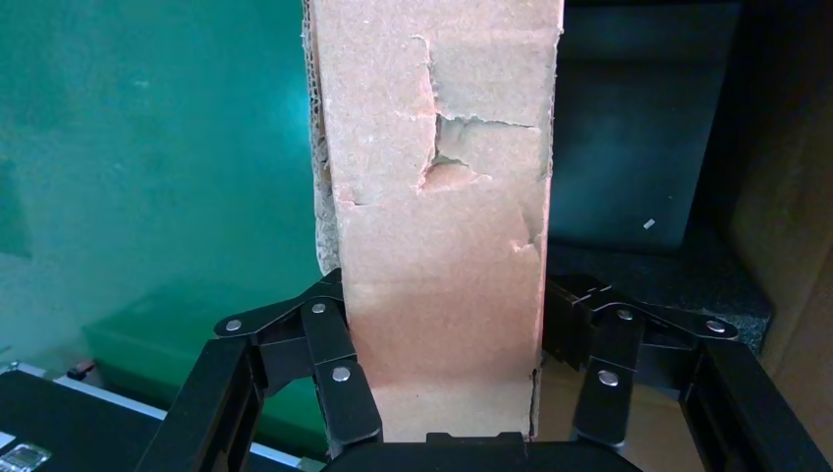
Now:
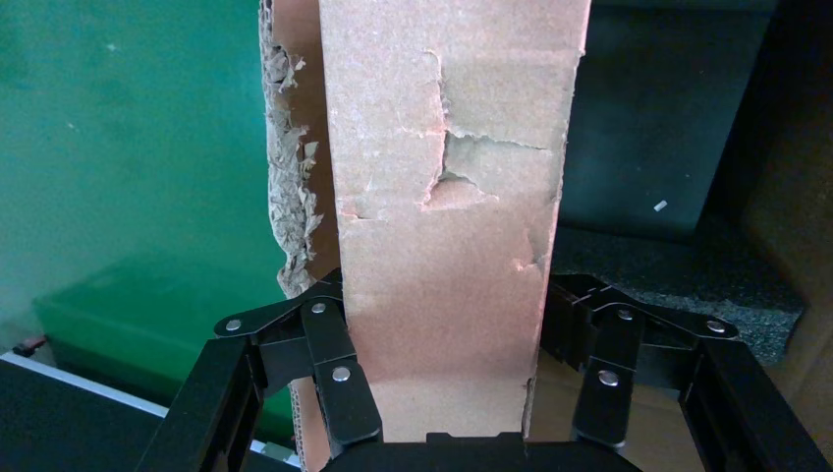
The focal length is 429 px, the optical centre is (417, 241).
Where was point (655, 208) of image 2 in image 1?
[644, 226]
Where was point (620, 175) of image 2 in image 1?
[609, 199]
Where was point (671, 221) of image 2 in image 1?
[659, 238]
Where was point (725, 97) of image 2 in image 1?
[696, 128]
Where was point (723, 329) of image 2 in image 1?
on the gripper
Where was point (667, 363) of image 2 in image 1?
on the gripper
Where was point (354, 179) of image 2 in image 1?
moved
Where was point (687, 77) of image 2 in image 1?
[661, 112]
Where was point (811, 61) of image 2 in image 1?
[772, 93]
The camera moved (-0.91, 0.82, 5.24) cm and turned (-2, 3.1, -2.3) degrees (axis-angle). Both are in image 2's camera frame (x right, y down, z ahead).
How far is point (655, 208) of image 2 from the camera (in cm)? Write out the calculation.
Match in image 1: (644, 226)
Lens distortion: small
Corrected for the turn = (644, 226) rotated by (2, -3.1, 2.3) degrees = (616, 220)
Parallax in x = 616 − 655 = -39 px
Pixels from centre = 616 − 417 = 199 px
Depth = (focal length × move right − pixels from centre × move ahead) / parallax = (429 × (-0.91) − 199 × 5.24) / (-39) = (-390.39 − 1042.76) / (-39) = -1433.15 / (-39) = 36.7 cm
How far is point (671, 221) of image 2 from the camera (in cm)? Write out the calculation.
Match in image 1: (659, 238)
Lens distortion: small
Corrected for the turn = (659, 238) rotated by (2, -3.1, 2.3) degrees = (630, 232)
Parallax in x = 630 − 671 = -41 px
Pixels from centre = 630 − 417 = 213 px
Depth = (focal length × move right − pixels from centre × move ahead) / parallax = (429 × (-0.91) − 213 × 5.24) / (-41) = (-390.39 − 1116.12) / (-41) = -1506.51 / (-41) = 36.7 cm
